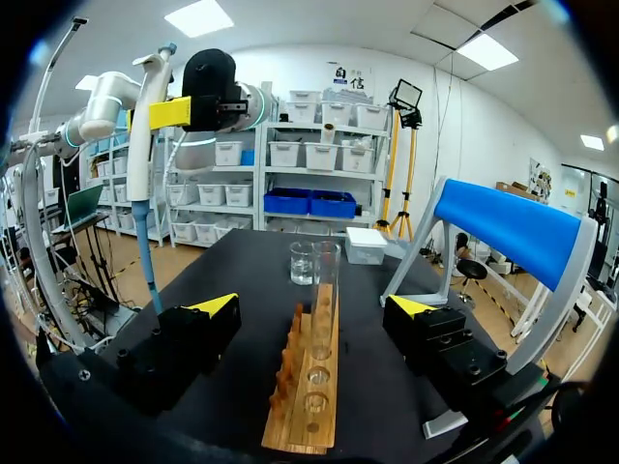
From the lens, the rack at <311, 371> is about 0.16 metres away.
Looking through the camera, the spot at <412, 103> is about 1.41 metres away.
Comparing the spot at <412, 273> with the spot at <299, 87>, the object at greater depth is the spot at <299, 87>.
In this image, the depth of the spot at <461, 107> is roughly 1.92 metres.
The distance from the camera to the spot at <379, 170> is 2.12 metres.
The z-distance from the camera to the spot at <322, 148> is 1.63 metres.
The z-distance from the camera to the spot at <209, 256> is 0.53 metres.
